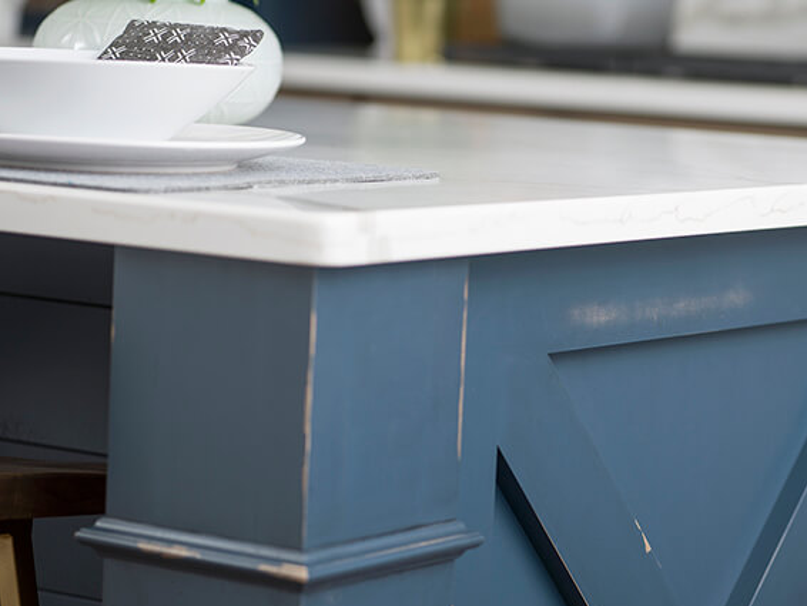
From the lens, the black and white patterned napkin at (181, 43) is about 1.89 m away.
